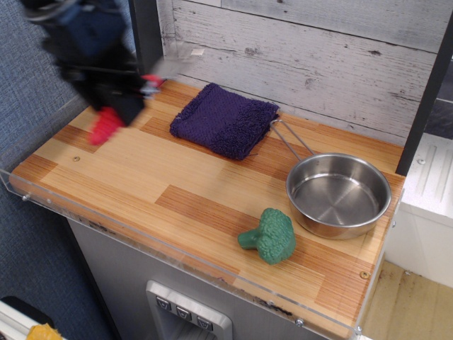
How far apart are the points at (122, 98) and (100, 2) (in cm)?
6.8
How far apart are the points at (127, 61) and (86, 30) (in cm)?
3.4
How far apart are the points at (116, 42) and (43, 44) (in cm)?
6.7
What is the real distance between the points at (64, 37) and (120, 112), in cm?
7.0
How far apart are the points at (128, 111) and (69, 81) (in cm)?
5.5
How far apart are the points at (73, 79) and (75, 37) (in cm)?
5.1
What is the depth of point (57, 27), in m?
0.282
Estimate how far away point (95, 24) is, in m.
0.298
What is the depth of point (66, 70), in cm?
33.5
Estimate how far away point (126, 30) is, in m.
0.322
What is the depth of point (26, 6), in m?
0.271
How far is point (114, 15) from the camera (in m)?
0.309
